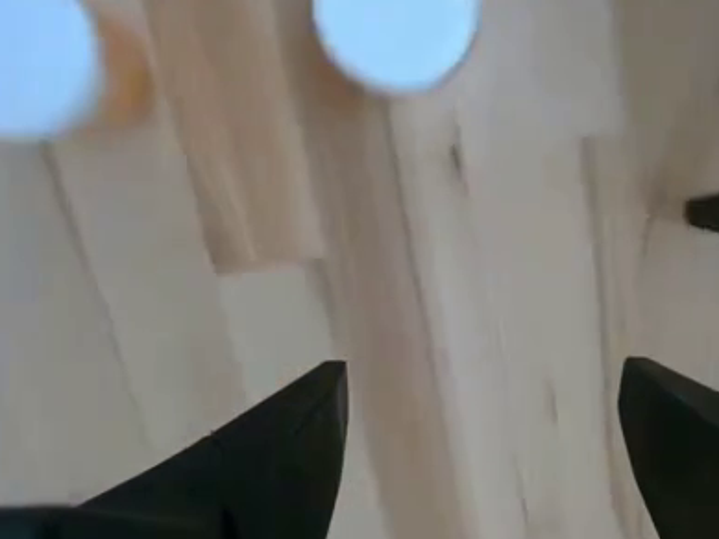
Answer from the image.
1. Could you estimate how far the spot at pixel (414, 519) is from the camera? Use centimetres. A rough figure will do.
28 cm.
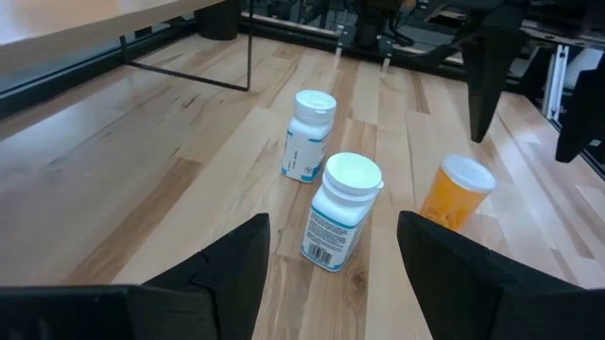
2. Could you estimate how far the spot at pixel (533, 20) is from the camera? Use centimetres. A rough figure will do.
20 cm.
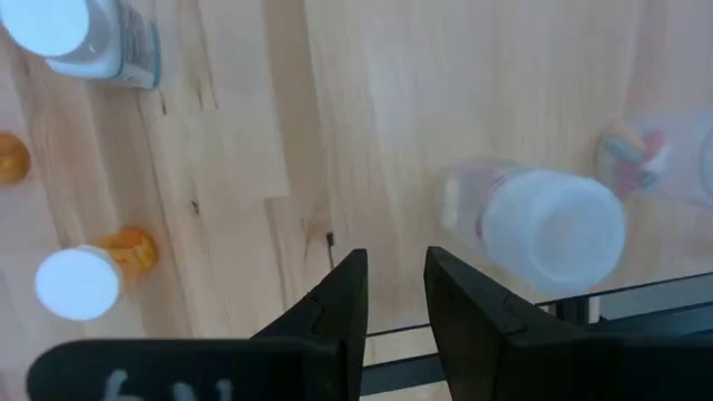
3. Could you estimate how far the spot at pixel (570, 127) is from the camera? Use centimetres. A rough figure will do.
15 cm.
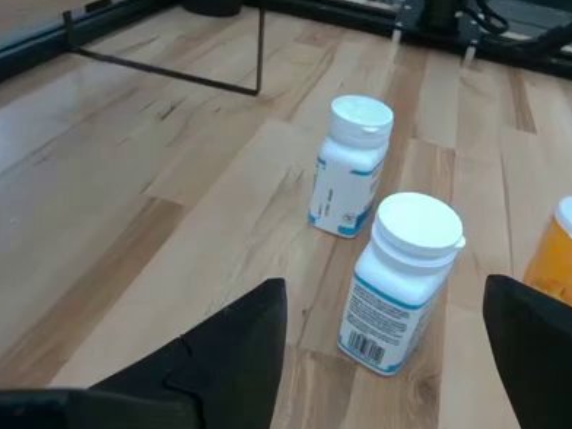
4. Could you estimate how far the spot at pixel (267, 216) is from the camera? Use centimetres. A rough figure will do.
33 cm.
